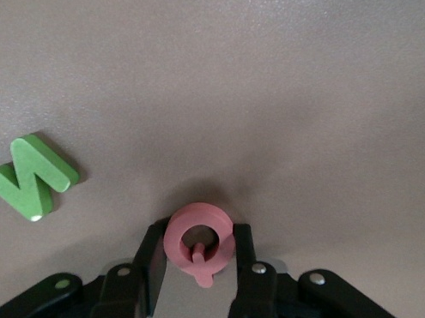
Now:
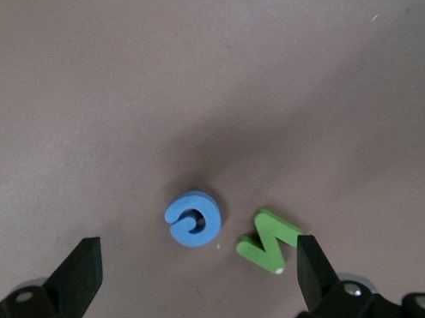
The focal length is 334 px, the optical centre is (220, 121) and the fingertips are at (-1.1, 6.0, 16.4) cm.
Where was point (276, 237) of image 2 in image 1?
[35, 173]
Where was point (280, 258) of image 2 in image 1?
[37, 201]
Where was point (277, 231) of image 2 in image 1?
[38, 167]
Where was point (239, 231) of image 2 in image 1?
[2, 160]
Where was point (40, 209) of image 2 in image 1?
out of view
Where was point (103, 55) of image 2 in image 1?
out of view
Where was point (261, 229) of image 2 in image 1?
[17, 158]
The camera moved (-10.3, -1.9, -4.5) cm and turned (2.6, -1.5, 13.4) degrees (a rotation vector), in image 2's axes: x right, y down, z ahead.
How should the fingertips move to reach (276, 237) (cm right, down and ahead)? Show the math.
Same point in image 1: (35, 173)
Lens distortion: small
With the camera's turn undone = (35, 173) rotated by (-2.6, 1.5, -13.4) degrees = (63, 228)
Disparity in x = 63 − 276 = -213 px
Pixels from centre = 63 − 220 = -157 px
Depth = (focal length × move right − pixels from centre × move ahead) / disparity = (334 × (-10.3) − (-157) × (-4.5)) / (-213) = (-3440.2 − 706.5) / (-213) = -4146.7 / (-213) = 19.5 cm
Right of the camera = (x − centre x) × depth / focal length = (276 − 220) × 19.5 / 334 = 3.3 cm
Down from the camera = (y − centre y) × depth / focal length = (237 − 121) × 19.5 / 334 = 6.8 cm
From the fingertips = (right, down, depth) − fingertips = (3.3, 6.8, 19.5) − (-1.1, 6.0, 16.4) = (4.4, 0.8, 3.1) cm
Is that point where the fingertips would close? no
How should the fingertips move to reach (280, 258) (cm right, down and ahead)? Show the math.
Same point in image 1: (37, 201)
Lens distortion: small
With the camera's turn undone = (37, 201) rotated by (-2.6, 1.5, -13.4) degrees = (71, 255)
Disparity in x = 71 − 280 = -209 px
Pixels from centre = 71 − 220 = -149 px
Depth = (focal length × move right − pixels from centre × move ahead) / disparity = (334 × (-10.3) − (-149) × (-4.5)) / (-209) = (-3440.2 − 670.5) / (-209) = -4110.7 / (-209) = 19.7 cm
Right of the camera = (x − centre x) × depth / focal length = (280 − 220) × 19.7 / 334 = 3.5 cm
Down from the camera = (y − centre y) × depth / focal length = (258 − 121) × 19.7 / 334 = 8.1 cm
From the fingertips = (right, down, depth) − fingertips = (3.5, 8.1, 19.7) − (-1.1, 6.0, 16.4) = (4.6, 2.1, 3.3) cm
Is that point where the fingertips would close? no
